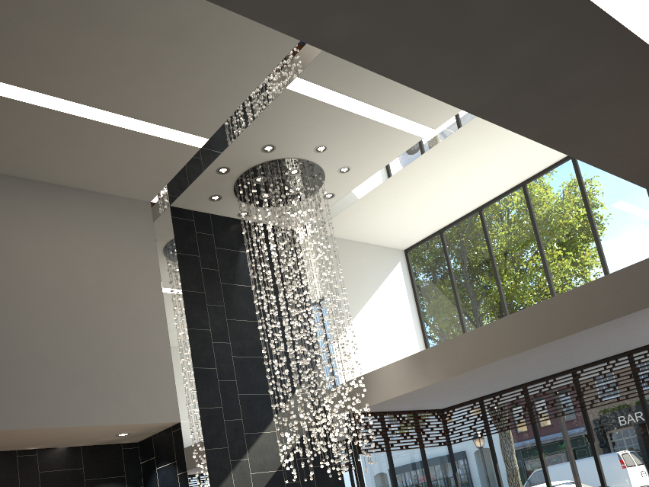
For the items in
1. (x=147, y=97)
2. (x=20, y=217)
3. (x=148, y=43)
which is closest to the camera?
(x=148, y=43)

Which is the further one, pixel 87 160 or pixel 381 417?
pixel 381 417

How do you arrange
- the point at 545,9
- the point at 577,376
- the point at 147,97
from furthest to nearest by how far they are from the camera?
the point at 577,376, the point at 147,97, the point at 545,9

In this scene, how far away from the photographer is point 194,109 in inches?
307

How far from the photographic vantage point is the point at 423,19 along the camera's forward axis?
2395 millimetres

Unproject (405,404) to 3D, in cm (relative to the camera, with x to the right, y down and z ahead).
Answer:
(129, 252, 1016)

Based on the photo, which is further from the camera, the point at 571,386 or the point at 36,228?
the point at 571,386

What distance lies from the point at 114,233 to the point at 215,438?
9.87ft

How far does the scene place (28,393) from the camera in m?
7.14

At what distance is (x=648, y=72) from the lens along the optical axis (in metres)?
2.95

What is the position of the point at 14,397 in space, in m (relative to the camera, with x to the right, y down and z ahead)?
(-3.43, 1.68, 7.03)

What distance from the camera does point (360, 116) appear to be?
8577mm

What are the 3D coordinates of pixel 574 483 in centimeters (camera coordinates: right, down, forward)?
(379, 357, 946)

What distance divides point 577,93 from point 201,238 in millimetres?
7343

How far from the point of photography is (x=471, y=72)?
2.71 m

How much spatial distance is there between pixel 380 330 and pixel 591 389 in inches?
141

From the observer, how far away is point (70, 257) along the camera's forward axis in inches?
325

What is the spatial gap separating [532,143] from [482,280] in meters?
2.45

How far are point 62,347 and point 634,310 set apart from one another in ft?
21.1

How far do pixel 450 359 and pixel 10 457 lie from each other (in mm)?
5844

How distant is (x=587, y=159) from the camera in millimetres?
3563

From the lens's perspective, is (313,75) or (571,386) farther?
(571,386)

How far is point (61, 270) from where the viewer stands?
809cm
